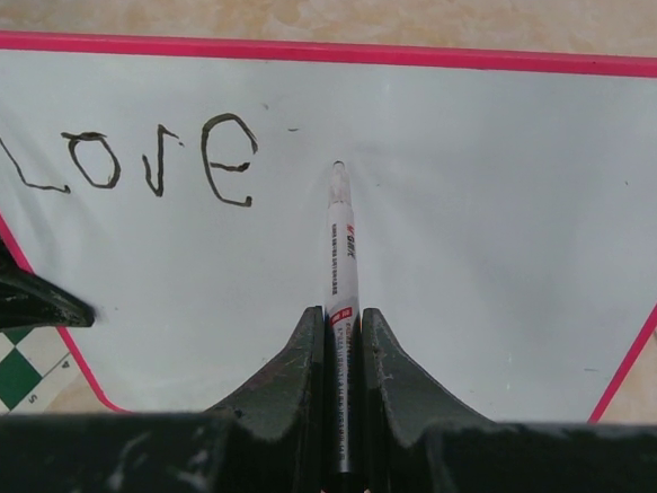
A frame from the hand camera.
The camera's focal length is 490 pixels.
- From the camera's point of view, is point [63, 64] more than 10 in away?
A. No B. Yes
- A
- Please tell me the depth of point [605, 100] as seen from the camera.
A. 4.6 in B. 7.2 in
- B
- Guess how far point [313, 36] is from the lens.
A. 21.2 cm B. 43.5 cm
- B
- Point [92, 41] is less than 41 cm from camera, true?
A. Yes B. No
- A
